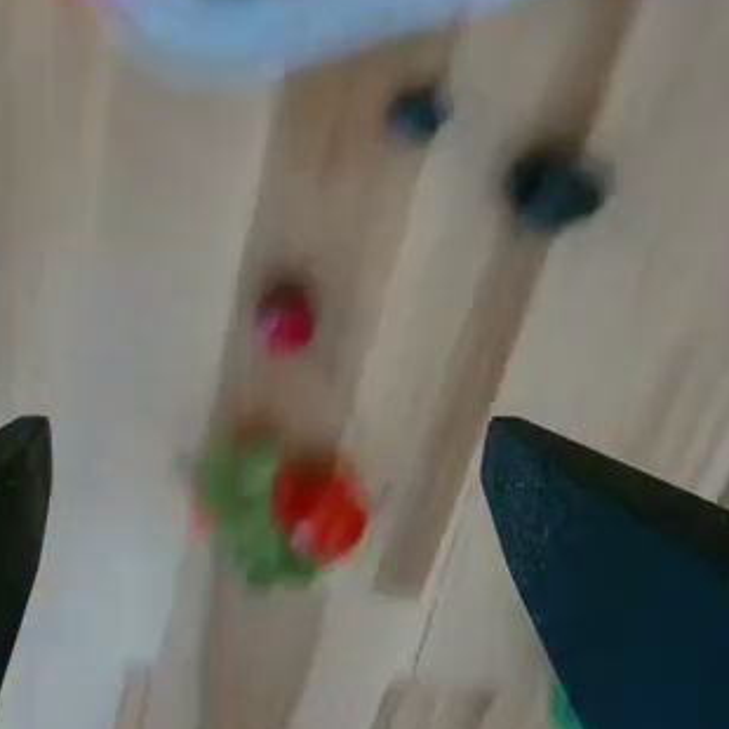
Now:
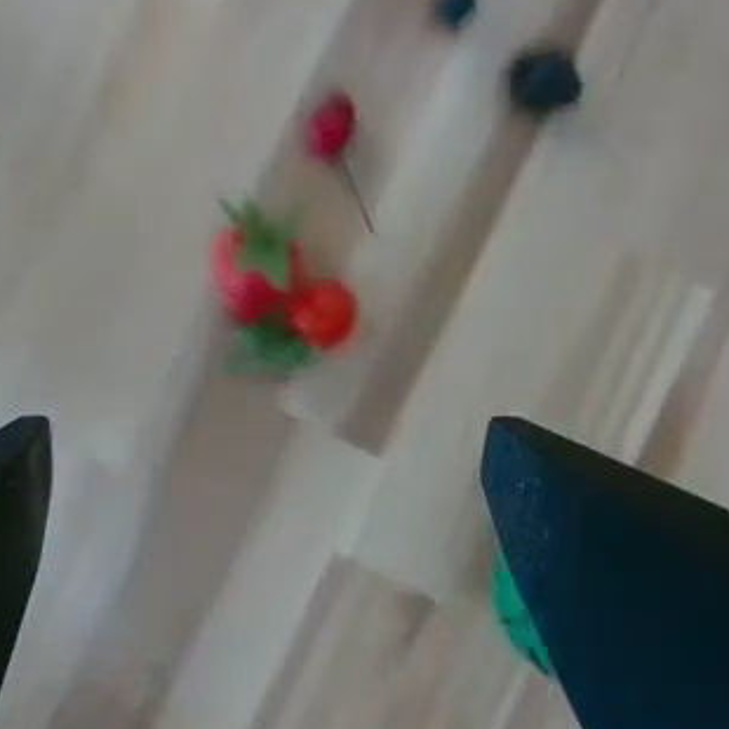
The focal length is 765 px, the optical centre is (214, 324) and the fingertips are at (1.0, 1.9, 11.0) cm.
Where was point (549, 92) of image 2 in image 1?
[561, 215]
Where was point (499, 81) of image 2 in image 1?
[492, 185]
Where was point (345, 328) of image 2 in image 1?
[357, 522]
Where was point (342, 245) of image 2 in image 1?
[331, 435]
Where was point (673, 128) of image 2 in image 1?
out of view
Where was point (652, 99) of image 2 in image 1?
[701, 159]
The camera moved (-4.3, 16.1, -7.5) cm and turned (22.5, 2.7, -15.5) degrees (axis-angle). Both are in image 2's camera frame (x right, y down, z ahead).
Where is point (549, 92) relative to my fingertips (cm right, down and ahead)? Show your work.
Same point in image 1: (561, 215)
Lens distortion: small
Corrected for the turn = (561, 215) rotated by (-22.5, -2.7, 15.5) degrees = (508, 612)
Parallax in y = 612 - 92 = 520 px
Pixels from centre = 612 - 324 = 288 px
Depth = (focal length * move down - pixels from centre * move ahead) / parallax = (765 * 16.1 - 288 * (-7.5)) / 520 = (12316.5 - (-2160)) / 520 = 14476.5 / 520 = 27.8 cm
Right of the camera = (x - centre x) * depth / focal length = (549 - 214) * 27.8 / 765 = 12.2 cm
Down from the camera = (y - centre y) * depth / focal length = (92 - 324) * 27.8 / 765 = -8.4 cm
From the fingertips = (right, down, depth) - fingertips = (12.2, -8.4, 27.8) - (1.0, 1.9, 11.0) = (11.2, -10.3, 16.8) cm
Between the fingers? no
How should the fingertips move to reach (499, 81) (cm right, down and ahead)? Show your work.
Same point in image 1: (492, 185)
Lens distortion: small
Corrected for the turn = (492, 185) rotated by (-22.5, -2.7, 15.5) degrees = (444, 562)
Parallax in y = 562 - 81 = 481 px
Pixels from centre = 562 - 324 = 238 px
Depth = (focal length * move down - pixels from centre * move ahead) / parallax = (765 * 16.1 - 238 * (-7.5)) / 481 = (12316.5 - (-1785)) / 481 = 14101.5 / 481 = 29.3 cm
Right of the camera = (x - centre x) * depth / focal length = (499 - 214) * 29.3 / 765 = 10.9 cm
Down from the camera = (y - centre y) * depth / focal length = (81 - 324) * 29.3 / 765 = -9.3 cm
From the fingertips = (right, down, depth) - fingertips = (10.9, -9.3, 29.3) - (1.0, 1.9, 11.0) = (9.9, -11.2, 18.3) cm
Between the fingers? no
